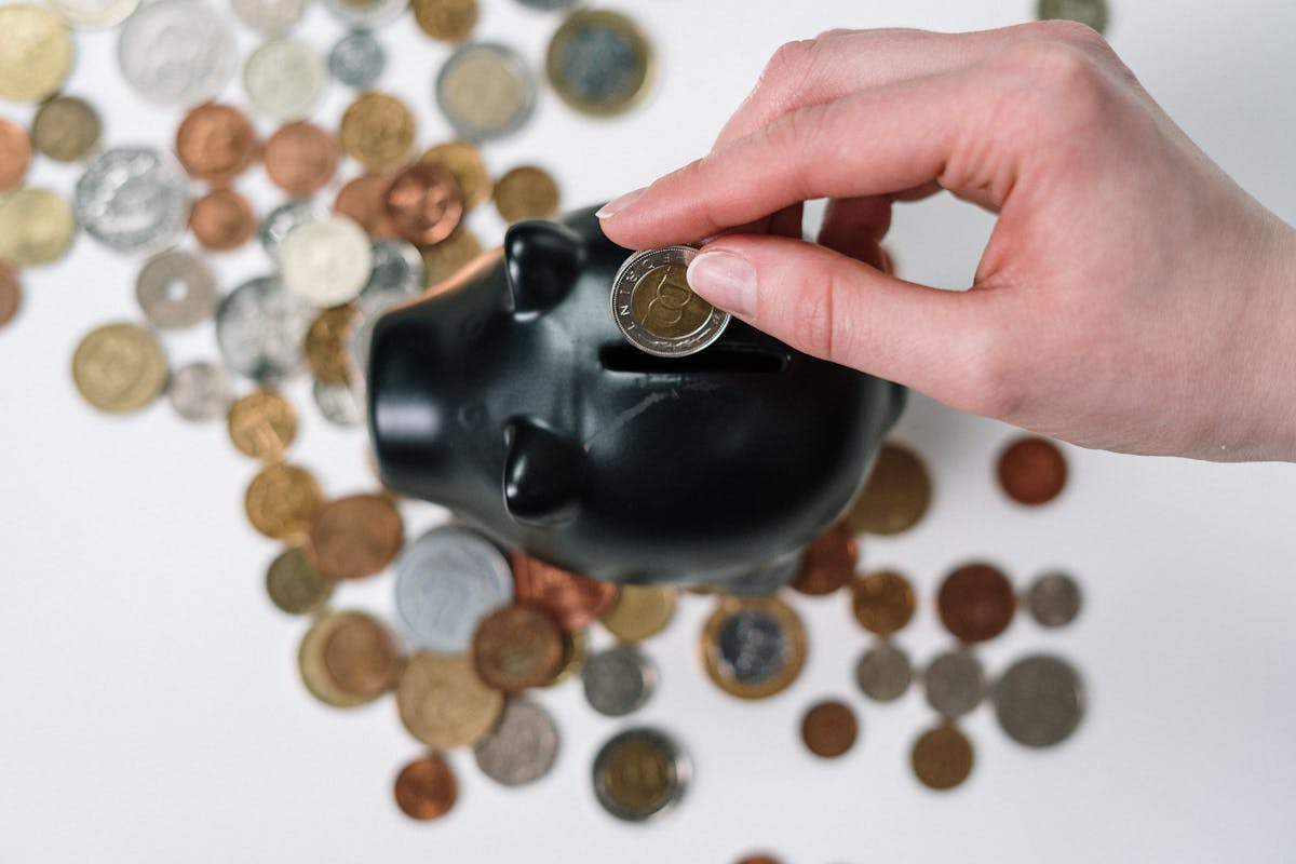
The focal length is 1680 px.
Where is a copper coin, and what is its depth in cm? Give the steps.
Position in the image: (559, 591)
Edge pixels: (510, 565), (607, 610)
Size in pixels = √((607 - 510)² + (610 - 565)²) = 107 px
Physical size ≈ 2.6 cm
Depth = focal length · physical size / size in pixels = 1680 · 2.6 / 107 = 40.8 cm
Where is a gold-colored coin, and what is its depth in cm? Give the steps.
Position in the image: (446, 701)
Edge pixels: (402, 673), (490, 731)
Size in pixels = √((490 - 402)² + (731 - 673)²) = 105 px
Physical size ≈ 2.6 cm
Depth = focal length · physical size / size in pixels = 1680 · 2.6 / 105 = 41.6 cm
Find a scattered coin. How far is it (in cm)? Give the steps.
Position in the image: (663, 305)
Edge pixels: (628, 258), (700, 350)
Size in pixels = √((700 - 628)² + (350 - 258)²) = 117 px
Physical size ≈ 2.3 cm
Depth = focal length · physical size / size in pixels = 1680 · 2.3 / 117 = 33.0 cm
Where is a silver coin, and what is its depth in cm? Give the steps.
Position in the image: (449, 586)
Edge pixels: (419, 647), (477, 534)
Size in pixels = √((477 - 419)² + (647 - 534)²) = 127 px
Physical size ≈ 3.1 cm
Depth = focal length · physical size / size in pixels = 1680 · 3.1 / 127 = 41.0 cm
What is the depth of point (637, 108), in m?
0.421
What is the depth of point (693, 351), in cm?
32.3
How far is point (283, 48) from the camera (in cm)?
42.9
